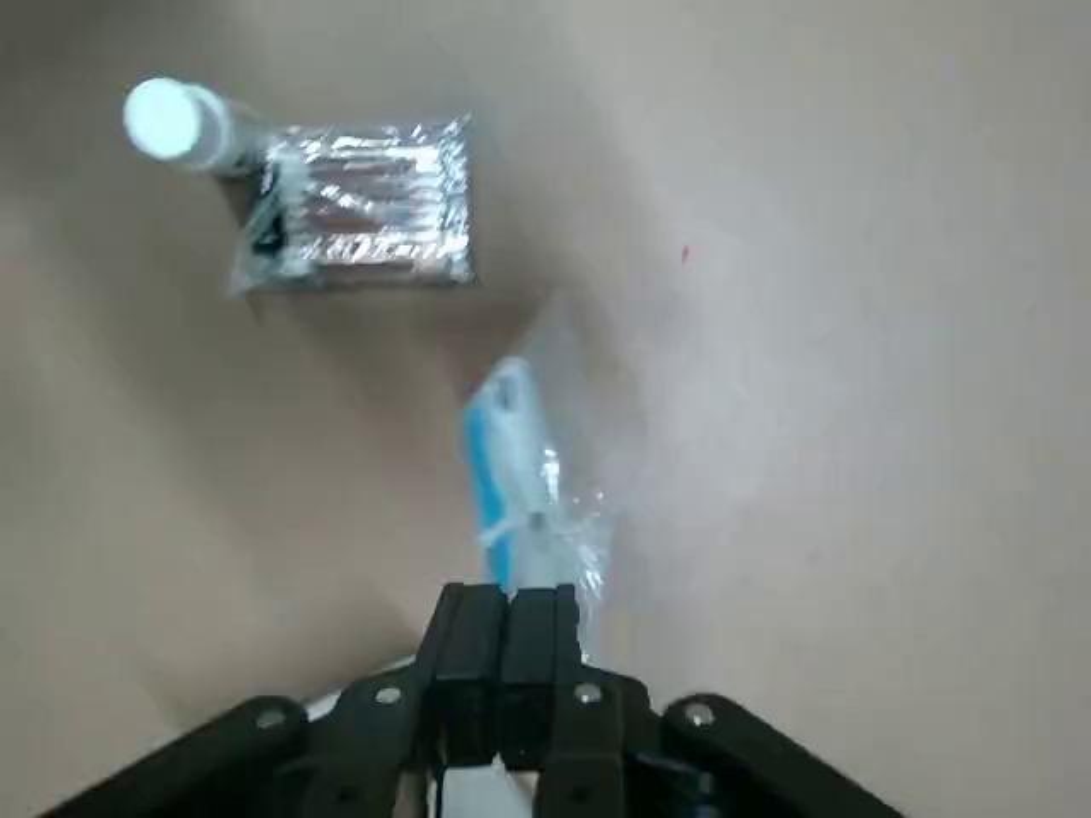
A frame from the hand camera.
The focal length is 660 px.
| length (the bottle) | 6 centimetres |
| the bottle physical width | 3 centimetres |
